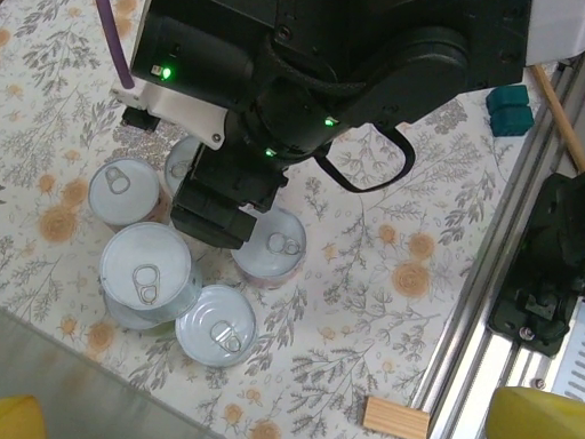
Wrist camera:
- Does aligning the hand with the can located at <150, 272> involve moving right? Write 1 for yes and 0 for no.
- 0
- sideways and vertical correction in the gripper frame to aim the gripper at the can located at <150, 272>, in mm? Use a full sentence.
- The in-plane displacement from the gripper axis to the can located at <150, 272> amounts to 89 millimeters to the left and 103 millimeters down.
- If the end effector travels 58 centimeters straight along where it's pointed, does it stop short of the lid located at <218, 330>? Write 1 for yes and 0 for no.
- 0
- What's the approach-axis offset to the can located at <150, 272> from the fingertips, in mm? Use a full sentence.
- The gripper's remaining advance to be level with the can located at <150, 272> is 250 millimeters.
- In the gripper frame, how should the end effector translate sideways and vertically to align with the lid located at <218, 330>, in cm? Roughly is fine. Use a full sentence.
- The in-plane displacement from the gripper axis to the lid located at <218, 330> amounts to 4 centimeters to the left and 17 centimeters down.
